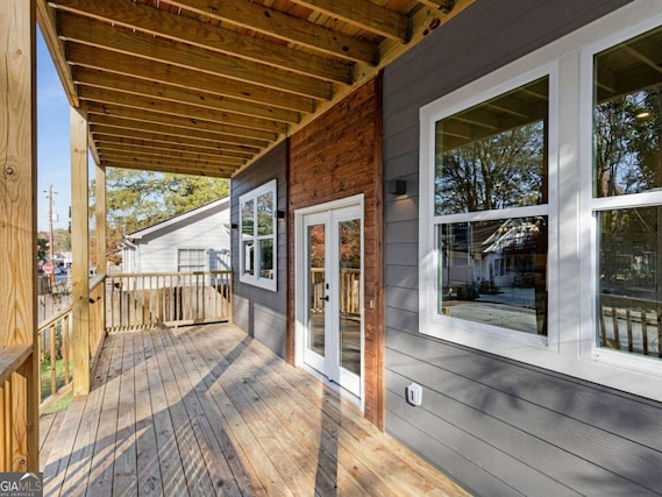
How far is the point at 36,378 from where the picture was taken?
182cm

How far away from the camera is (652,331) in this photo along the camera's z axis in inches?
57.6

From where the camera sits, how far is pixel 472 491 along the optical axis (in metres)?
2.15

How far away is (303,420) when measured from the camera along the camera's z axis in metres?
3.16

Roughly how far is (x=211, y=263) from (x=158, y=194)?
8991 millimetres

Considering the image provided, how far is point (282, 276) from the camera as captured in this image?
493 cm

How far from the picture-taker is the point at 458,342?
2261mm

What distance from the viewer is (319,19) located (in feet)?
8.99

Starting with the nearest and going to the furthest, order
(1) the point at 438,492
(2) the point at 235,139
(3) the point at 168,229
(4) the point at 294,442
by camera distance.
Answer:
(1) the point at 438,492 < (4) the point at 294,442 < (2) the point at 235,139 < (3) the point at 168,229

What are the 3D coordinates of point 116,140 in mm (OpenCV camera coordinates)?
(-3084, -1563, 5323)

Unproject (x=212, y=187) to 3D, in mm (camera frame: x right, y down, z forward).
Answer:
(-6401, -3279, 19813)

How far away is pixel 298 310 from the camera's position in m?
4.55

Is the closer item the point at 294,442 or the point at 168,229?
the point at 294,442

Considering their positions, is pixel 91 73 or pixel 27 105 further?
pixel 91 73

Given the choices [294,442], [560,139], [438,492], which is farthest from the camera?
[294,442]

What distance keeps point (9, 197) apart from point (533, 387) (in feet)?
8.66

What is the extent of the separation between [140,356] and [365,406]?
3568 mm

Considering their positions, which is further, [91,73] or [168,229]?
[168,229]

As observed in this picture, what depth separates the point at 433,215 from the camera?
8.23 ft

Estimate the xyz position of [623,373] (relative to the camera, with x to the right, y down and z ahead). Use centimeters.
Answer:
(123, 52, 149)

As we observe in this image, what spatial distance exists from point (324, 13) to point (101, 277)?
16.5ft

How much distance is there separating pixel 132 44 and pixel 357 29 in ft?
5.79

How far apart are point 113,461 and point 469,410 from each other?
2.45 metres
